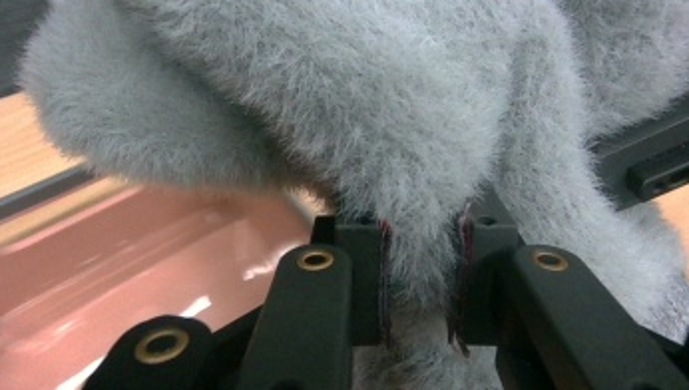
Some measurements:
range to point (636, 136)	0.10 m
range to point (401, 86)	0.08 m
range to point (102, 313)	0.28 m
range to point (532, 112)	0.09 m
